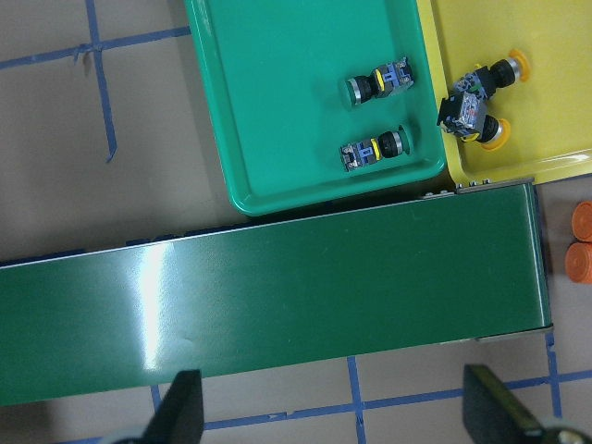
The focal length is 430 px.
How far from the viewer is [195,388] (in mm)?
137

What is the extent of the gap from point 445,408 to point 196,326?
1.038ft

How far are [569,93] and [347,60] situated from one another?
259 millimetres

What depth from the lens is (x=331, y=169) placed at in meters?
0.507

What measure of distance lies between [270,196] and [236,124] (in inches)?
3.69

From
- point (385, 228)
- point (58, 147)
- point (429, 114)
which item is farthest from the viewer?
point (58, 147)

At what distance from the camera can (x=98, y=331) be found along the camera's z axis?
0.456 meters

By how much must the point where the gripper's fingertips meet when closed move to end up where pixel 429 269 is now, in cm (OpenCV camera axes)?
(12.1, -0.8, 28.1)

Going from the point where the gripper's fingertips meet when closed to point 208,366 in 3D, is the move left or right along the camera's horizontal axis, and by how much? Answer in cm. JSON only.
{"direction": "left", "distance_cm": 11.0}

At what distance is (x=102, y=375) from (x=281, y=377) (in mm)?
203

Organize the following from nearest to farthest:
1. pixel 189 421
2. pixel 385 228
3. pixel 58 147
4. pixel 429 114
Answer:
pixel 189 421
pixel 385 228
pixel 429 114
pixel 58 147

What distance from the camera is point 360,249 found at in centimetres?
44.2

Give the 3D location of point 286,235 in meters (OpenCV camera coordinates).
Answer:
(-0.016, 0.017, 0.443)

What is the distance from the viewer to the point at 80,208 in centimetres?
51.9

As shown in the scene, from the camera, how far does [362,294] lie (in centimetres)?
44.5

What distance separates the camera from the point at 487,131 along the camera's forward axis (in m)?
0.459

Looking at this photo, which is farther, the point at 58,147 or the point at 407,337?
the point at 58,147

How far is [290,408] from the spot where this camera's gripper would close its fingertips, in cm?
40.6

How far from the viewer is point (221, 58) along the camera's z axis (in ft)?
1.632

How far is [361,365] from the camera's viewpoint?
52.0 cm

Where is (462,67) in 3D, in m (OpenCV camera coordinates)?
(0.187, -0.176, 0.494)

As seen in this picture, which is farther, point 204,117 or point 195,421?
point 204,117

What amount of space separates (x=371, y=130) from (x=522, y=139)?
0.574ft

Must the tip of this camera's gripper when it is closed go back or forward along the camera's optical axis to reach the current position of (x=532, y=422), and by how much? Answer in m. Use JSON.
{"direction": "back", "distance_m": 0.048}

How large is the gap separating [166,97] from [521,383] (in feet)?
1.796

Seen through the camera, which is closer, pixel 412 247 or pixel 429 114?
pixel 412 247

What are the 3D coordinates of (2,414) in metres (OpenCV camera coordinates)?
(-0.381, 0.249, 0.539)
